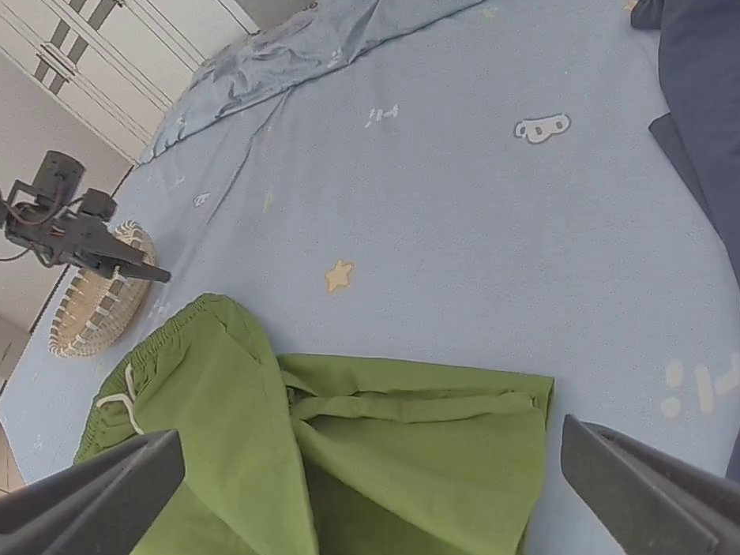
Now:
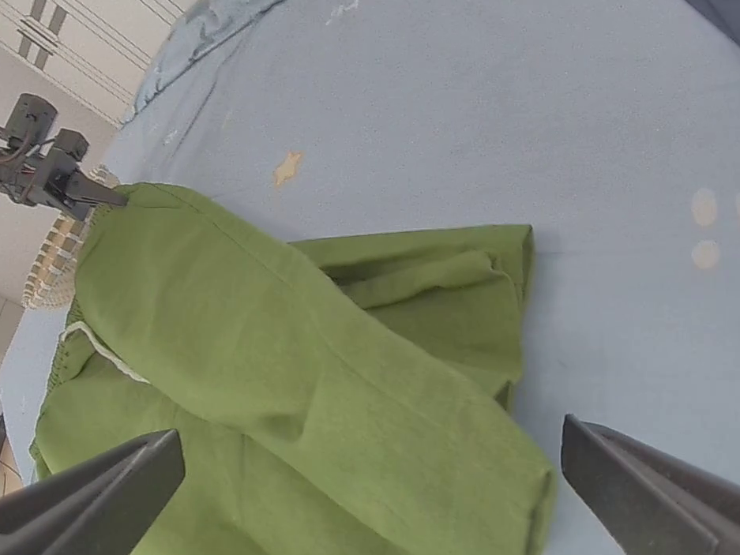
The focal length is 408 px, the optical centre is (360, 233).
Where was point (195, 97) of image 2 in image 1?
[226, 163]
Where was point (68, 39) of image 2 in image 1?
[86, 69]
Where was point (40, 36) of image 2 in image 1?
[58, 63]
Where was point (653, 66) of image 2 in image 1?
[653, 248]
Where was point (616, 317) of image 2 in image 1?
hidden
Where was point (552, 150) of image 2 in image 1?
[570, 310]
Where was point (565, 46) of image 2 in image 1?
[586, 214]
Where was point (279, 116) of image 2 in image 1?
[326, 216]
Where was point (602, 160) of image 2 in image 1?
[607, 326]
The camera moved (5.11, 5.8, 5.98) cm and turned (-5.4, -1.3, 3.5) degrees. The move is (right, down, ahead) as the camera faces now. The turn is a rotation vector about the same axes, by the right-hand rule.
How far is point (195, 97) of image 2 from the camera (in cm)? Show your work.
Match in image 1: (226, 163)
Lens distortion: too large to triangulate
Depth by eye ≈ 70.3 cm
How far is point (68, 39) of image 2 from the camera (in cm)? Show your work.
Match in image 1: (86, 69)
Lens distortion: too large to triangulate
Depth by eye ≈ 165.9 cm
